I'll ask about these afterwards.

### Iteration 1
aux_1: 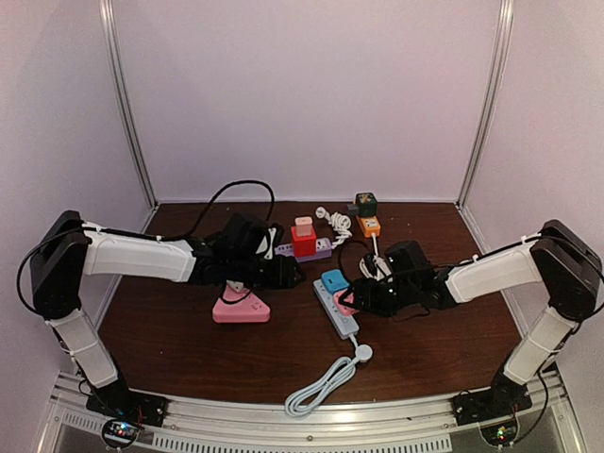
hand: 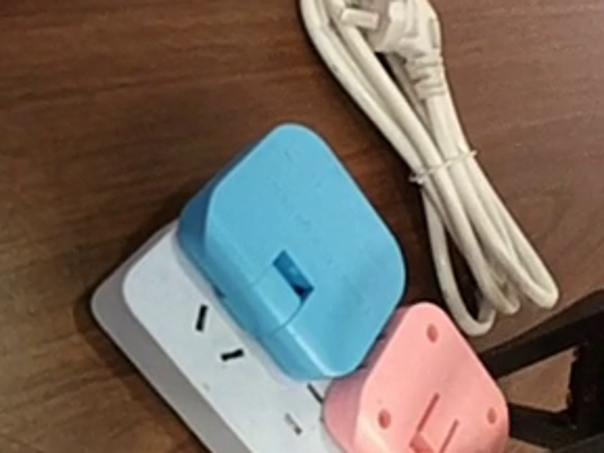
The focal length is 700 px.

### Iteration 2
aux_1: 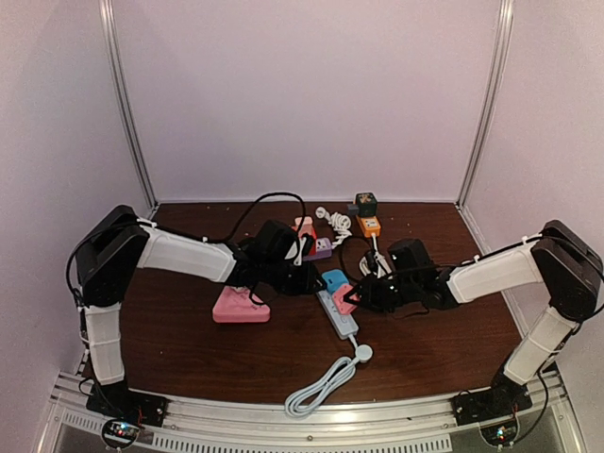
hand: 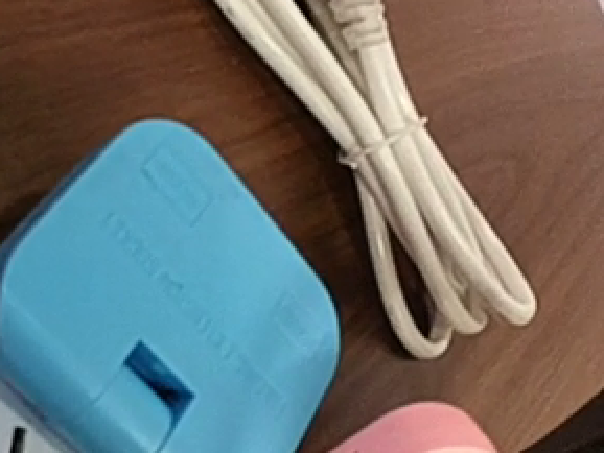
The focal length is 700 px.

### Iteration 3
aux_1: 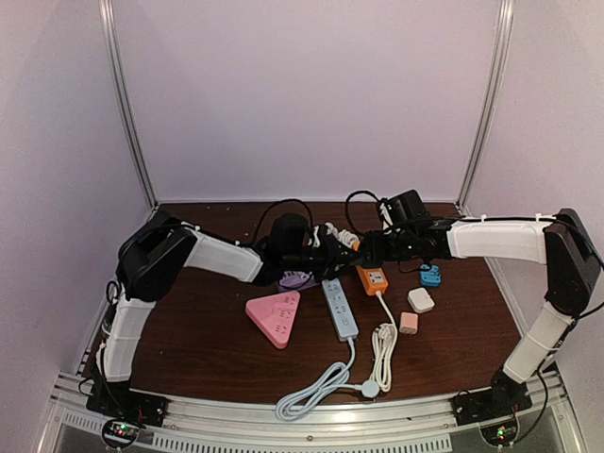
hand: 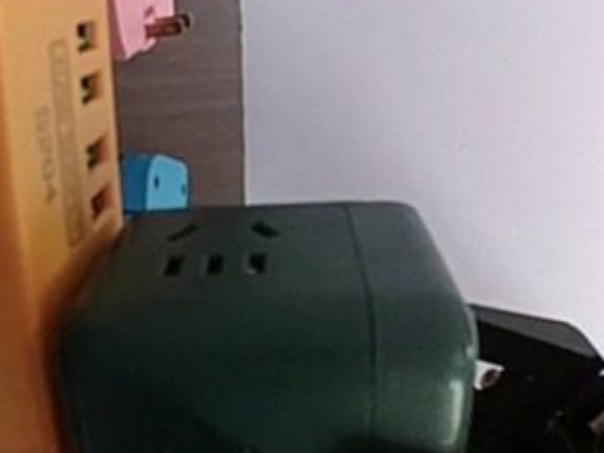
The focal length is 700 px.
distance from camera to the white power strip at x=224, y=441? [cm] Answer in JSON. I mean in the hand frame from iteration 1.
{"answer_cm": 19.1}
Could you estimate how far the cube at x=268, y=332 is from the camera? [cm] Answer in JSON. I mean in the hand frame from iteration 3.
{"answer_cm": 8.9}
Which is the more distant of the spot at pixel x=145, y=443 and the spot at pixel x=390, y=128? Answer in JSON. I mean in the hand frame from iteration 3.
{"answer": "spot at pixel x=390, y=128"}
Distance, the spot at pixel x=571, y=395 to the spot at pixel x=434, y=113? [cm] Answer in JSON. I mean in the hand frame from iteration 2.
{"answer_cm": 15.6}
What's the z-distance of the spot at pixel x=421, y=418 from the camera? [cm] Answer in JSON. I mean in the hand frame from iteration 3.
{"answer_cm": 9.0}
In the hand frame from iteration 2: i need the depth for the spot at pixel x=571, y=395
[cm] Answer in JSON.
{"answer_cm": 32.1}
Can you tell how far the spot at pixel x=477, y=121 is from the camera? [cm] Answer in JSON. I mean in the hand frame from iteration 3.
{"answer_cm": 55.2}
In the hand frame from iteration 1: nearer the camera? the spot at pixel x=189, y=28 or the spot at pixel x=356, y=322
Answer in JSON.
{"answer": "spot at pixel x=356, y=322"}
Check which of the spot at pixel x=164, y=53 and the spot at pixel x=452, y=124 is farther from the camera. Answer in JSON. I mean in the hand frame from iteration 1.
{"answer": "spot at pixel x=452, y=124"}
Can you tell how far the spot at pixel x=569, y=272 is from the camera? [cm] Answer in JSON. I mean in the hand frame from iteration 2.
{"answer_cm": 34.0}
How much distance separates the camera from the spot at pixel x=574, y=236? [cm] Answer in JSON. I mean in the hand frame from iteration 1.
{"answer_cm": 38.9}
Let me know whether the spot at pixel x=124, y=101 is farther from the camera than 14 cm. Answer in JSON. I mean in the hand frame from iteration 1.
{"answer": true}
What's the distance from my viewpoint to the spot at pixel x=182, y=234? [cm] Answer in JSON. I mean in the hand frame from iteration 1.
{"answer_cm": 18.3}
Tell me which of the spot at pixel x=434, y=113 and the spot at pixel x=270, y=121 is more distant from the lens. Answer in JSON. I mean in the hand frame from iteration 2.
{"answer": "spot at pixel x=434, y=113"}
